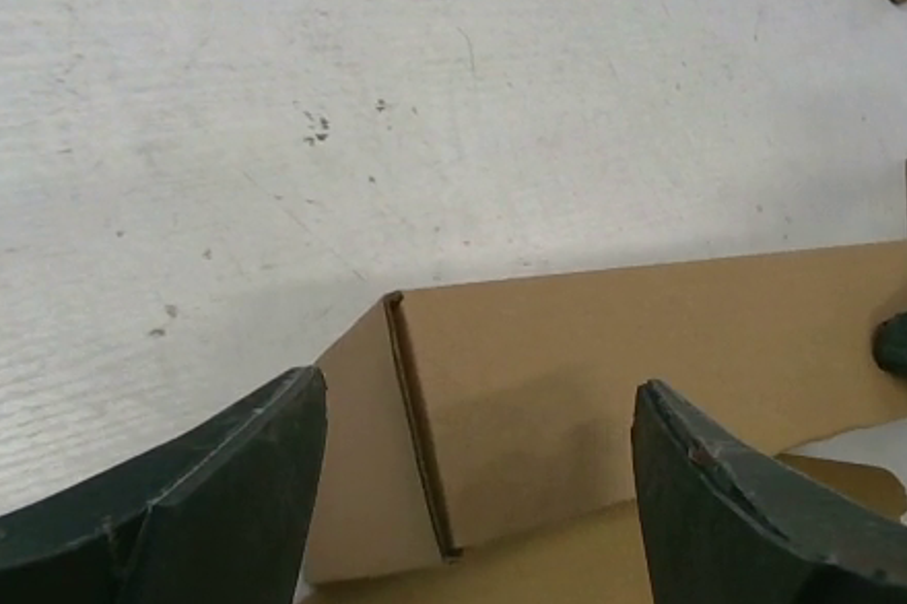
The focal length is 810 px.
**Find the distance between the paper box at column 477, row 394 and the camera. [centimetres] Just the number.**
15.0

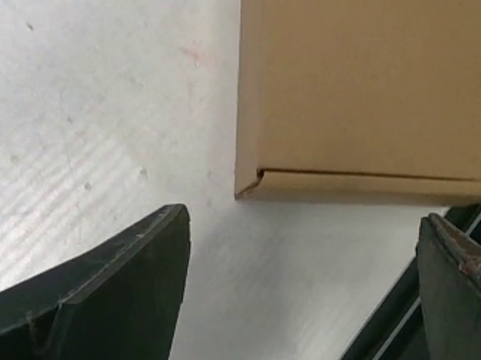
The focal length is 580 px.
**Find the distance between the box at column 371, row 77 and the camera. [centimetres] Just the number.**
20.2

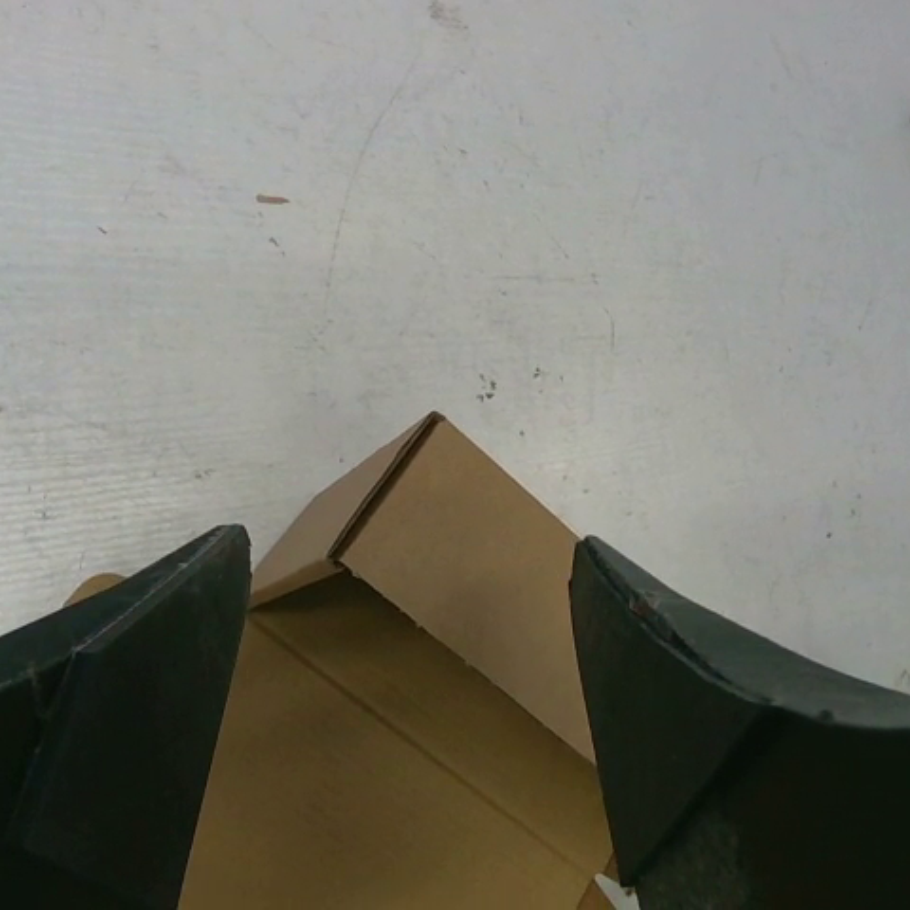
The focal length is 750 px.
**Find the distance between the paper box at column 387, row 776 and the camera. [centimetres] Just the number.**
26.0

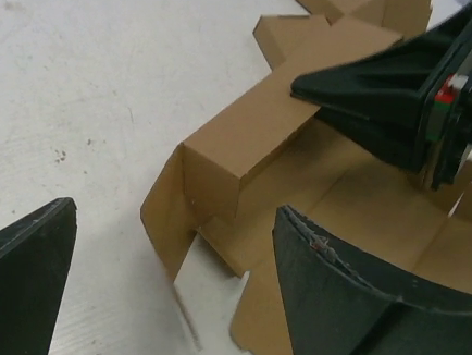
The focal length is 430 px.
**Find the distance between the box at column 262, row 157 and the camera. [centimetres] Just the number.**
23.9

